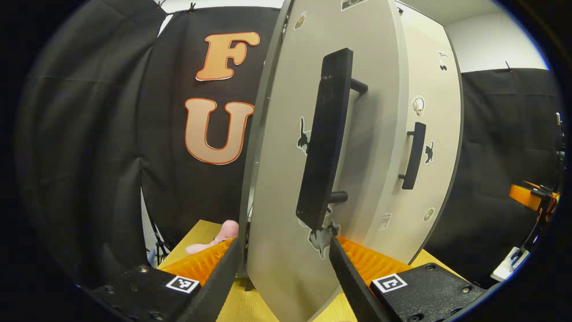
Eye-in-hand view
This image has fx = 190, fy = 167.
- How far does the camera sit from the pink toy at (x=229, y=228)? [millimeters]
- Close to 460 millimeters.
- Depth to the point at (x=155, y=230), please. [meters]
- It's 0.71 meters away.
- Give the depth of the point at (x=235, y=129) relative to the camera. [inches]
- Estimated at 29 inches.
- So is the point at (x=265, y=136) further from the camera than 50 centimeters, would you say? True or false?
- False.
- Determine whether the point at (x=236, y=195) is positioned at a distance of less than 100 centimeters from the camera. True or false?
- True.
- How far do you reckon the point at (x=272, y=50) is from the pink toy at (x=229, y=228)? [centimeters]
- Approximately 50 centimeters.
